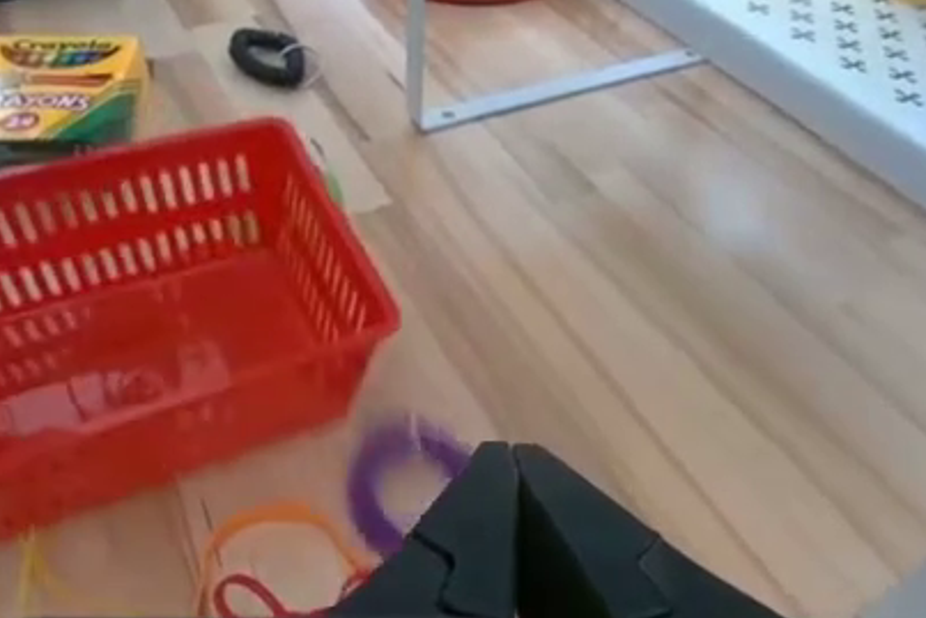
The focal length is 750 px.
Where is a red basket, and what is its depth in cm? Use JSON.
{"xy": [139, 306], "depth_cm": 29.5}
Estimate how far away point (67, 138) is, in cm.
32.8
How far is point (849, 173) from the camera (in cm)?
38.9
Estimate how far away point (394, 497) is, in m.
0.249
